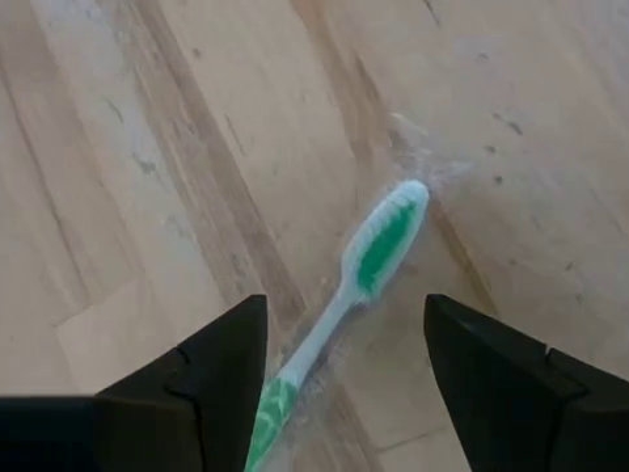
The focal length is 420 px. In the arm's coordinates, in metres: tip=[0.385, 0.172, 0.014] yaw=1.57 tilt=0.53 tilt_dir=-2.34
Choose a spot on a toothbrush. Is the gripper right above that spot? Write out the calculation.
Toothbrush: pixel (385, 235)
Spot straight below the gripper: (351, 306)
Gap right in the image ≈ 0.009 m
Gap up in the image ≈ 0.020 m
Image right, in the arm's axes = (cos(yaw), sin(yaw)) = (cos(1.57), sin(1.57)) = (0.001, 1.000)
Image up, in the arm's axes = (-sin(yaw), cos(yaw)) = (-1.000, 0.001)
Move = gap right × image right + gap up × image up = 0.009 × (0.001, 1.000) + 0.020 × (-1.000, 0.001) = (-0.020, 0.009) m
Goal = tip + move = (0.385, 0.172) + (-0.020, 0.009) = (0.365, 0.181) m
Length of the move = √((-0.020)² + 0.009²) = 0.022 m
Lined up (within 0.02 m)? 0.022 ≥ 0.02, so no
